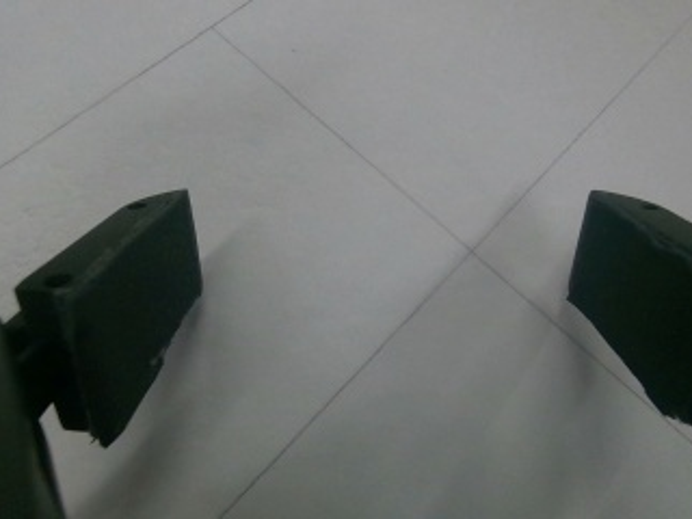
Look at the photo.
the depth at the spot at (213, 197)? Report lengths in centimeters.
11.2
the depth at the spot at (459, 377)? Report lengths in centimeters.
10.0
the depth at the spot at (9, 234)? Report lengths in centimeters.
10.7
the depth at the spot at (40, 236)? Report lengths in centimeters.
10.7
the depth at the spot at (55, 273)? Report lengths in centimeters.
6.6
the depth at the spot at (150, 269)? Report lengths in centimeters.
7.8
